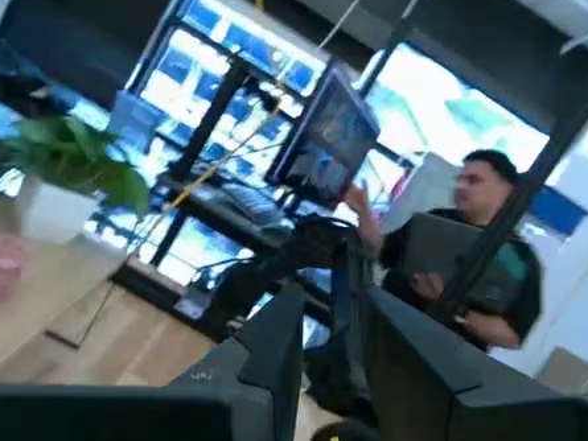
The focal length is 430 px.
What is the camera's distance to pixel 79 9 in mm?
2639

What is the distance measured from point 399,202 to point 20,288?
2813 millimetres

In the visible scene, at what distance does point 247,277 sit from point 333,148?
0.710 m

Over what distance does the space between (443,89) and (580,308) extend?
1819mm

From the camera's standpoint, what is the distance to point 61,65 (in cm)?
268.0

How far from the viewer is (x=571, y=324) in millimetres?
3026

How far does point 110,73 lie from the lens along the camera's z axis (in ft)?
8.895

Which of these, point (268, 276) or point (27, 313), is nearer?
point (27, 313)

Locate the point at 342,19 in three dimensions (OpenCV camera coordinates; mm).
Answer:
(329, -1365, 2918)

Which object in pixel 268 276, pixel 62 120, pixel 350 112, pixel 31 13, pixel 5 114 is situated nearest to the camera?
pixel 62 120

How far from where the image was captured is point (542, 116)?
3.139m

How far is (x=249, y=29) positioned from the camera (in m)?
2.891

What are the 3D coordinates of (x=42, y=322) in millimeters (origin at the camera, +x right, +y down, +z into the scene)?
(-204, 83, 337)

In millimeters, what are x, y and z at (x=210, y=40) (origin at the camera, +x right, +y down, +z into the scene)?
(-557, -1203, 2842)

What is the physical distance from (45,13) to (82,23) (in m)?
0.237

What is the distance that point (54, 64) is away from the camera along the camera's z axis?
2.676 meters

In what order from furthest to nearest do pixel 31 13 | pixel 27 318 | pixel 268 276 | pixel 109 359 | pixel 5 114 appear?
pixel 31 13
pixel 5 114
pixel 268 276
pixel 109 359
pixel 27 318

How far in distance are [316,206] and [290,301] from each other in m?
1.377

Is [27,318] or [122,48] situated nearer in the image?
[27,318]

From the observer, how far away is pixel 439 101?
124.55 inches

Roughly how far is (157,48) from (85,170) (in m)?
2.679

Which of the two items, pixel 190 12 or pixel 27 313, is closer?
pixel 27 313

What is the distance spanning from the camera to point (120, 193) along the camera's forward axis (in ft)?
1.608
